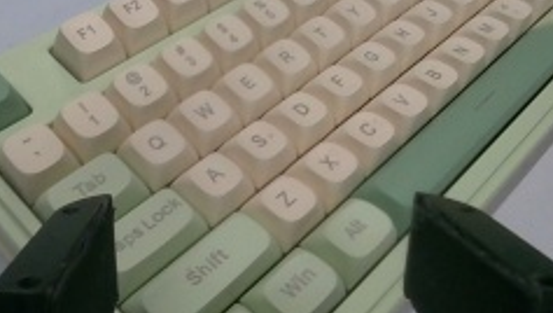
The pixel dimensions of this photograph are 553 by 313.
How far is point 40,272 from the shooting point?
6.6 cm

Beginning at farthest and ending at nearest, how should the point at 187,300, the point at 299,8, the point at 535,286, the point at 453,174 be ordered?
the point at 299,8, the point at 453,174, the point at 187,300, the point at 535,286

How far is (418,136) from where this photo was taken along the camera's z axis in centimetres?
16.7

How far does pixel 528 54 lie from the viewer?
0.657ft

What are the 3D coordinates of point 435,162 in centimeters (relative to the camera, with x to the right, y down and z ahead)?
(4.7, 0.2, 16.0)

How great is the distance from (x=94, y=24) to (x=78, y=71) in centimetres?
1.6

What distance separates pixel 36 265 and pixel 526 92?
173 millimetres

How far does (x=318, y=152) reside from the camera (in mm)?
152

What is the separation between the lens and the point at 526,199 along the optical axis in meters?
0.192

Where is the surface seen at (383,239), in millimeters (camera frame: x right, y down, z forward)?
(28, 22, 139)

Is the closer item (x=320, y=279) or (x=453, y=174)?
(x=320, y=279)

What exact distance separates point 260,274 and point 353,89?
2.83 inches

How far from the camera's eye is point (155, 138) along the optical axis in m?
0.144

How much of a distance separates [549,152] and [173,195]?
0.151m

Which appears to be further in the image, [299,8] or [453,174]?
[299,8]

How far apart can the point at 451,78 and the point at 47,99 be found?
132 mm

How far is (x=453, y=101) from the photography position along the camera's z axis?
0.183m

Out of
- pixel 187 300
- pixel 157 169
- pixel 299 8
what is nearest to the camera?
pixel 187 300

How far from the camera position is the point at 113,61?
0.534ft

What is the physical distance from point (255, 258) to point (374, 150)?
52 mm

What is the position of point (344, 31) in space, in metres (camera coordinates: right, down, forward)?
(0.023, -0.044, 0.188)

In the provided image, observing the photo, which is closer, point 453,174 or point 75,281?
point 75,281

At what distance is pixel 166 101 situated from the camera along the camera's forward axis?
0.153 m
